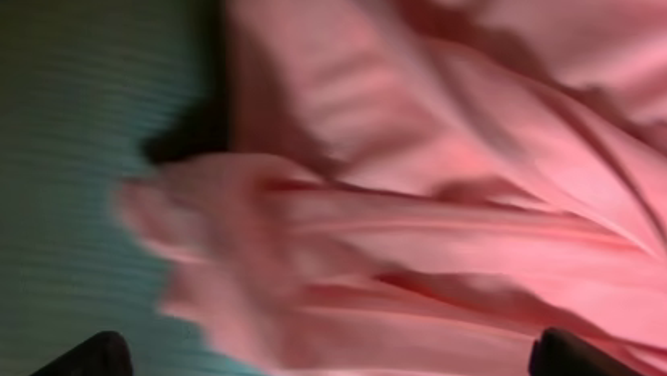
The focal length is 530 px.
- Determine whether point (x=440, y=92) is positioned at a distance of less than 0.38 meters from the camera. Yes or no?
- Yes
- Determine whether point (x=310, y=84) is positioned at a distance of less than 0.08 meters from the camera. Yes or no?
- No
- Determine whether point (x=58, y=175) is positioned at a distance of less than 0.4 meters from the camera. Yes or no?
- Yes
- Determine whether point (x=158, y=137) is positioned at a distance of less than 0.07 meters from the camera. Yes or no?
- No
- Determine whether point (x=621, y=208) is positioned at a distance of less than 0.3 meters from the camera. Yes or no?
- Yes
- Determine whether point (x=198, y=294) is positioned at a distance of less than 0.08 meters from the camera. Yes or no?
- No
